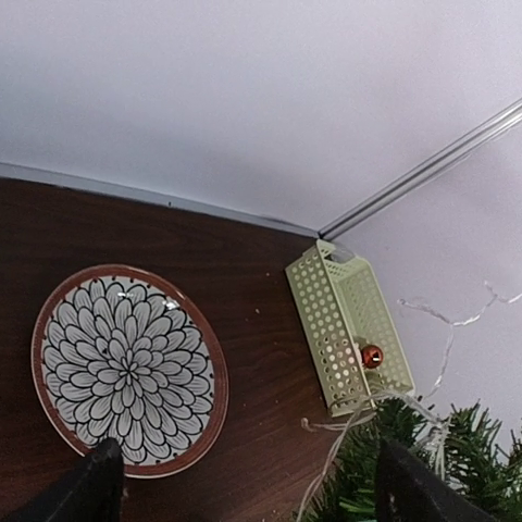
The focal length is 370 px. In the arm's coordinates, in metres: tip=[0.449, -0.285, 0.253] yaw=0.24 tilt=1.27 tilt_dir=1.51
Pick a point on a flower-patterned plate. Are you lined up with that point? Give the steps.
Flower-patterned plate: pixel (128, 364)
Spot straight below the gripper: (41, 486)
Error right in the image ≈ 0.054 m
Error up in the image ≈ 0.134 m
Image right, in the arm's axes = (cos(yaw), sin(yaw)) = (cos(0.24), sin(0.24)) = (0.971, 0.238)
Image up, in the arm's axes = (-sin(yaw), cos(yaw)) = (-0.238, 0.971)
Move = error right · image right + error up · image up = 0.054 · (0.971, 0.238) + 0.134 · (-0.238, 0.971) = (0.021, 0.143) m
Goal = tip + move = (0.449, -0.285) + (0.021, 0.143) = (0.470, -0.142) m
Distance to move = √(0.021² + 0.143²) = 0.145 m
Lined up (within 0.02 m)? 0.145 ≥ 0.02, so no
